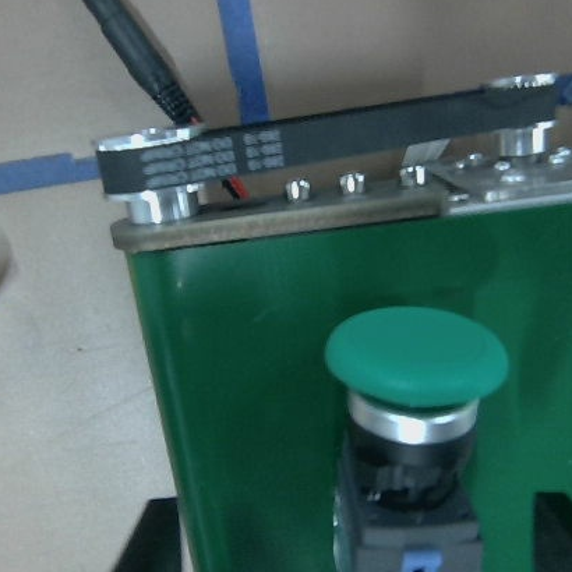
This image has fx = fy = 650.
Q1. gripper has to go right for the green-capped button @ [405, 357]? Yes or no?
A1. yes

